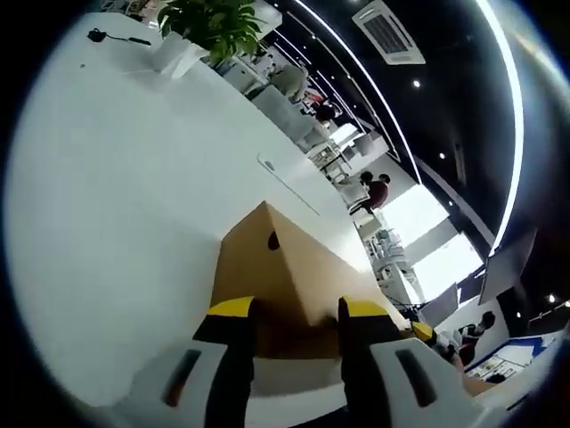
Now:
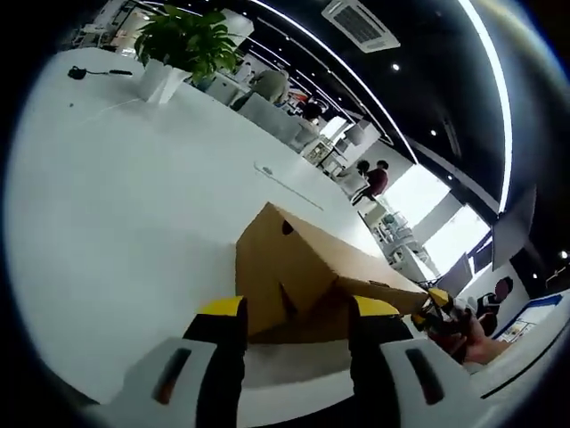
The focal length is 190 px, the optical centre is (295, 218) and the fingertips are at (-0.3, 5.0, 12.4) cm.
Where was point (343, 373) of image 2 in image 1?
[329, 387]
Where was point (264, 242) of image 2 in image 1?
[253, 247]
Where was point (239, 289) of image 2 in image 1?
[216, 293]
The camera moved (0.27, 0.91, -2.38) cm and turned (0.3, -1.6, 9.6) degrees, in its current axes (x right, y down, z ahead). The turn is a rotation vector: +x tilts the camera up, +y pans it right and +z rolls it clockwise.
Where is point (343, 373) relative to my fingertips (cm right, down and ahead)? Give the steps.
Same point in image 1: (329, 387)
Lens distortion: too large to triangulate
Depth by eye ≈ 22.1 cm
Right of the camera ≈ 7.6 cm
Down from the camera ≈ 24.7 cm
From the fingertips = (right, down, depth) − fingertips = (7.6, 24.7, 22.1) − (-0.3, 5.0, 12.4) = (7.9, 19.7, 9.7) cm
Between the fingers? no
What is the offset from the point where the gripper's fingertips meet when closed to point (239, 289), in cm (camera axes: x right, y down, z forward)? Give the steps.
Same point in image 1: (216, 293)
Lens distortion: too large to triangulate
Depth by eye ≈ 21.6 cm
Right of the camera ≈ -7.0 cm
Down from the camera ≈ 8.8 cm
From the fingertips = (right, down, depth) − fingertips = (-7.0, 8.8, 21.6) − (-0.3, 5.0, 12.4) = (-6.7, 3.8, 9.2) cm
Between the fingers? no
